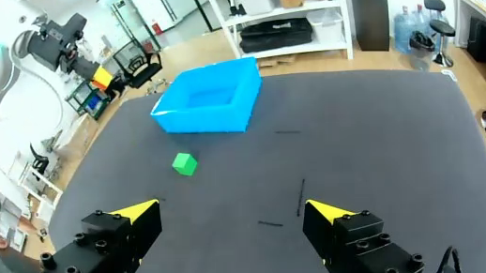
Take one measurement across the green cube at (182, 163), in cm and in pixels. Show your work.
Real span ~ 4.5 cm
Edges: (175, 158), (195, 171)
Span in the image = sqrt((195 - 175)**2 + (171 - 158)**2) = 24 px
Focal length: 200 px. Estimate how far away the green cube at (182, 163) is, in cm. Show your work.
Distance from the camera = focal length * real span / span in the image = 200 * 4.5 / 24 = 37.5 cm
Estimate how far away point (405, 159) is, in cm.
22.0
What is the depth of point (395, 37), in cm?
128.3
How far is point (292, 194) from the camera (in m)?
0.270
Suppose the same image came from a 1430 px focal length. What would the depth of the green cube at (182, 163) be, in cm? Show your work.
Distance from the camera = focal length * real span / span in the image = 1430 * 4.5 / 24 = 268.1 cm
